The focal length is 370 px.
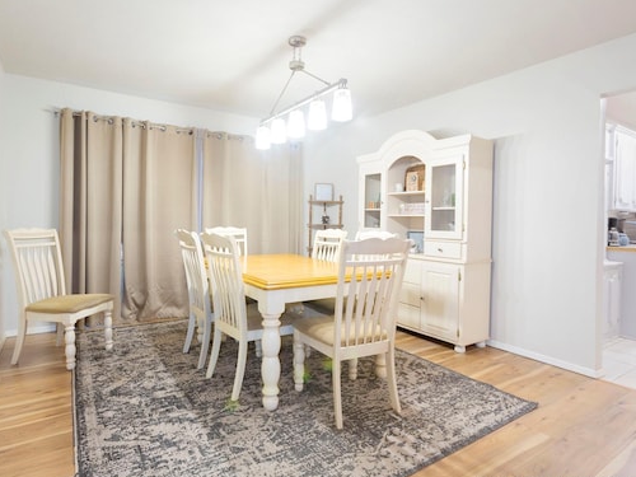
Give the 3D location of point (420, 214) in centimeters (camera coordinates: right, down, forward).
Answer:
(95, -23, 355)

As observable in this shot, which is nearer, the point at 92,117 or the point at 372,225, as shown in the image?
the point at 92,117

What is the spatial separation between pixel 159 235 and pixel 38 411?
2024 millimetres

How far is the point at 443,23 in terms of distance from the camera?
2241 mm

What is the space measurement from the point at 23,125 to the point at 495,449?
4.17 meters

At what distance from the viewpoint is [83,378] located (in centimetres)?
234

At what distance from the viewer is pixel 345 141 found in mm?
4576

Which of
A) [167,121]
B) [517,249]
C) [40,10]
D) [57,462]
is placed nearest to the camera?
[57,462]

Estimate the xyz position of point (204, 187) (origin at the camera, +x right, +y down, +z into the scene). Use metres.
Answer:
(-1.25, -0.56, 4.01)

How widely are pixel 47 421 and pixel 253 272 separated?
1.29 meters

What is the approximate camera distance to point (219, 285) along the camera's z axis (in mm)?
2282

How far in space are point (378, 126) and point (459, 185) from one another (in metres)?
1.50

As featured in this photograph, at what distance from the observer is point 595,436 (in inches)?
76.0

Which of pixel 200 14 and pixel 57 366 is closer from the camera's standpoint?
pixel 200 14

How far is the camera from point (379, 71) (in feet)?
9.72

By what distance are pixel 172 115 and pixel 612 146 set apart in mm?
4501

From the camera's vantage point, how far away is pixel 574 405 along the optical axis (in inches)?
88.5

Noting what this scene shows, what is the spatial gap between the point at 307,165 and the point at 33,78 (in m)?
2.94

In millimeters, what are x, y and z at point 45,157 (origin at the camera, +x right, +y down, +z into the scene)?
(-2486, -742, 3263)

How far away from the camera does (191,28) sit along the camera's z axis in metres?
2.28

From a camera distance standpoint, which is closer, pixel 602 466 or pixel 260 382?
pixel 602 466

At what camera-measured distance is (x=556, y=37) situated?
7.99 ft

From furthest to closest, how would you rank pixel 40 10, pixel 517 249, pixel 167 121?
1. pixel 167 121
2. pixel 517 249
3. pixel 40 10
